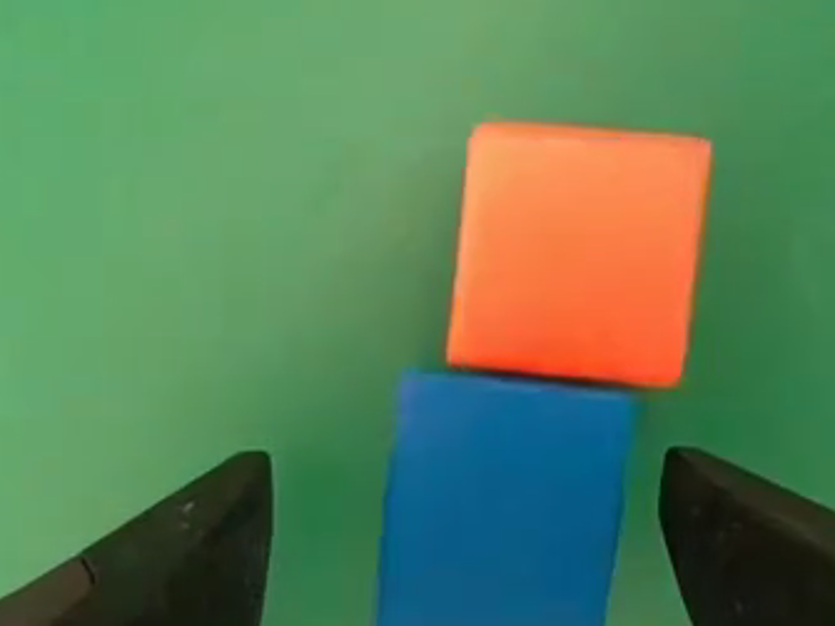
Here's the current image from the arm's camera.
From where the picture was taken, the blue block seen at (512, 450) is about eleven centimetres away.
